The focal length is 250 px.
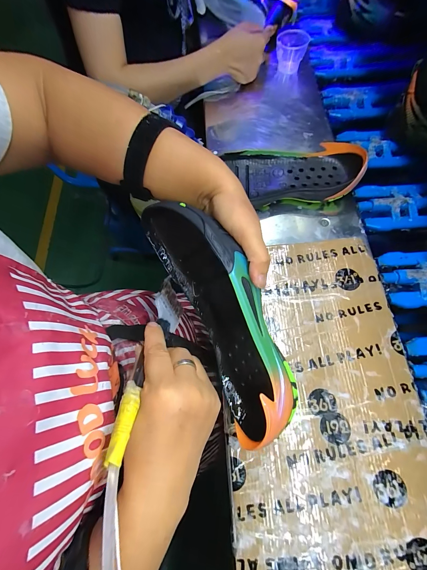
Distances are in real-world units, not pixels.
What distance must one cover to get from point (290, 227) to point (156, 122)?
10.15 inches

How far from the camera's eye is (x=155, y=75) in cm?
48.0

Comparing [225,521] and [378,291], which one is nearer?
[378,291]

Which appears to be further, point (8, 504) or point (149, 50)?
point (149, 50)

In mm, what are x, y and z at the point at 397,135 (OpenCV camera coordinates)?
(357, -290, 500)

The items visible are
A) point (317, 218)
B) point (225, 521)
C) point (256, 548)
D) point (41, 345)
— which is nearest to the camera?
point (41, 345)

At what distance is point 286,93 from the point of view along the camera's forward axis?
534 mm

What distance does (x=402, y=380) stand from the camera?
311 mm

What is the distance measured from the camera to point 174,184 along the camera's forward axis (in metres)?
0.246

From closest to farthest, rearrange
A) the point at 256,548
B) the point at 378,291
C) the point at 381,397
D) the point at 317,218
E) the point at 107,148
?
the point at 107,148 < the point at 256,548 < the point at 381,397 < the point at 378,291 < the point at 317,218

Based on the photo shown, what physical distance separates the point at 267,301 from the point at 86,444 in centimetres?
26.2

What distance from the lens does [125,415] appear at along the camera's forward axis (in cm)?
16.8

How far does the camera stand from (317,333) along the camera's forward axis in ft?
1.107

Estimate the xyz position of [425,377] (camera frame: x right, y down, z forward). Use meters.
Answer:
(0.294, 0.128, 0.348)

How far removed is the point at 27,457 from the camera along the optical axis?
14.5 cm

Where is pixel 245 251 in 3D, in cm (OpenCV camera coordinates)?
(2.9, -2.9, 22.6)

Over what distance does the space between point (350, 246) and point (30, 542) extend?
0.443m

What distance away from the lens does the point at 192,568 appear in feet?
2.944

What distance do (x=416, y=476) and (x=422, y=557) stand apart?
69 millimetres

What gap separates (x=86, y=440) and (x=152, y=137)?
24.9 cm

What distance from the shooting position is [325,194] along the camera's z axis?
40.0cm

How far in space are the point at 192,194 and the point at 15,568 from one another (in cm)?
28.3
